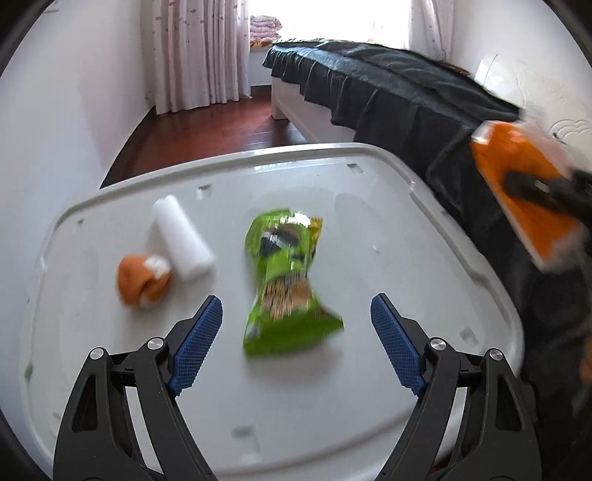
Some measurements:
Of the surface at (337,425) and the surface at (382,118), which is a longer way from the camera?
Answer:
surface at (382,118)
Depth reading at the surface at (293,128) in inches? Digits only.
Answer:
50.0
Estimate the distance from the camera to the surface at (371,333). Give it in inches. Digits only.
Answer:
7.1
What's the range from the camera to the surface at (195,71) in inches? Digits only.
Answer:
49.5
